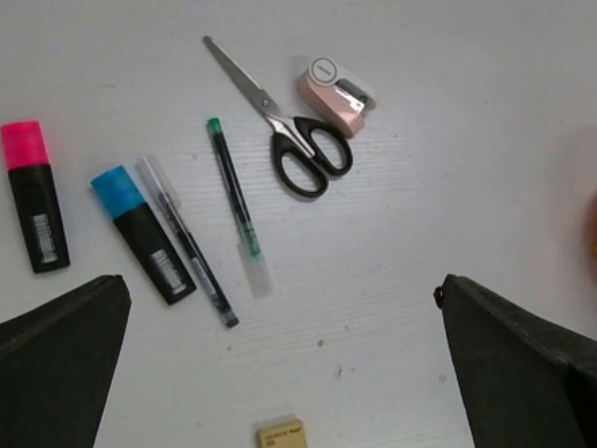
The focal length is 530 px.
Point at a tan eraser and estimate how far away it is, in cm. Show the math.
Pixel: (280, 440)
Edge pixels: (260, 446), (305, 435)
Apparent span = sqrt((305 - 260)^2 + (446 - 435)^2) = 46 px
Physical span: about 3.3 cm
Distance = focal length * physical span / apparent span = 530 * 3.3 / 46 = 38.0 cm
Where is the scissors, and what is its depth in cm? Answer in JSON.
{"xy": [293, 139], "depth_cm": 42.3}
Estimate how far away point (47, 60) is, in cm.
38.6
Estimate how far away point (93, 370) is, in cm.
12.6
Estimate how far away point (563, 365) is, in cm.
8.3
